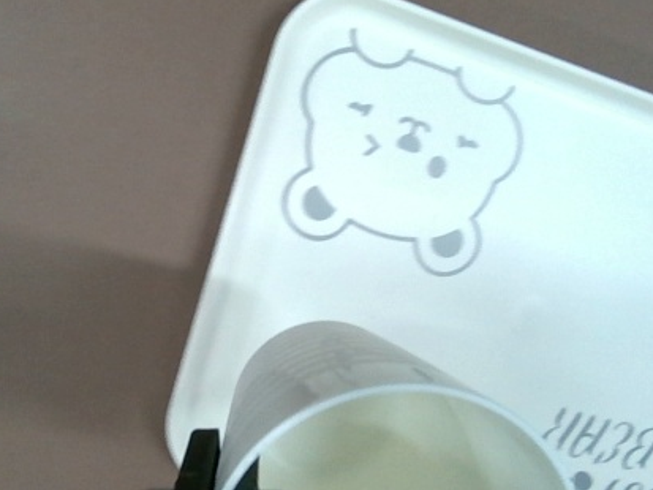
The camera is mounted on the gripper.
What is the depth value of the spot at 378,247? No need to be exact.
27 cm

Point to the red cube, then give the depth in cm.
not found

Can you see the tray? True or false?
true

